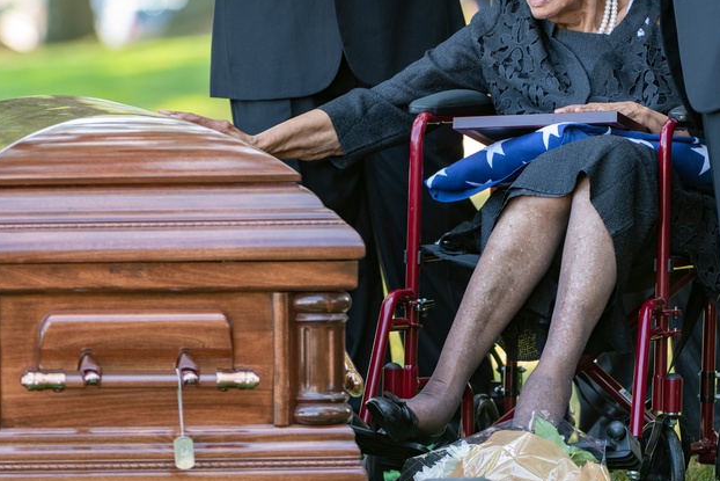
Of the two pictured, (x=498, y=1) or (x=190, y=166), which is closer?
(x=190, y=166)

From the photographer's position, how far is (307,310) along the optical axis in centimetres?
566

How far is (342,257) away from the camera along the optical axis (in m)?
5.63

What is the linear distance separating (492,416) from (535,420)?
1.50 m

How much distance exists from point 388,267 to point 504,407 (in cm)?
100

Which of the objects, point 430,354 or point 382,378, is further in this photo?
point 430,354

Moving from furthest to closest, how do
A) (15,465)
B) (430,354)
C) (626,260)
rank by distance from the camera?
(430,354) → (626,260) → (15,465)

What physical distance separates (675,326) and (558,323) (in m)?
1.06

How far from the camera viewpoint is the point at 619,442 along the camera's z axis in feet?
23.3

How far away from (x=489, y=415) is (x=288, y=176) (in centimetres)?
268

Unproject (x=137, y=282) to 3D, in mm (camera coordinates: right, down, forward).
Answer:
(-387, 72, 5522)

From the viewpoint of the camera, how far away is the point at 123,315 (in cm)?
558

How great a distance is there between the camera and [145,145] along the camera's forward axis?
229 inches

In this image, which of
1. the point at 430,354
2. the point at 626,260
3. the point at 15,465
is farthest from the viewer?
the point at 430,354

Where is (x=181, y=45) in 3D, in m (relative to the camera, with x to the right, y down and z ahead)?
(-2.34, -2.55, 41.60)

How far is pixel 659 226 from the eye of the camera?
753 cm

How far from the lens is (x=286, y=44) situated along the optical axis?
8947 millimetres

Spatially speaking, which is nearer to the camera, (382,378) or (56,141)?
(56,141)

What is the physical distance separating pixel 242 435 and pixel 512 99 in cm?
281

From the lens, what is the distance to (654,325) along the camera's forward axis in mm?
7556

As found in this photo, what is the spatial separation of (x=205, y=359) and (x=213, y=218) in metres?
0.25

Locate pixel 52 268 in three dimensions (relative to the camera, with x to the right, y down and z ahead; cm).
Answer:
(-53, 5, 549)

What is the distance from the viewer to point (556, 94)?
817 cm
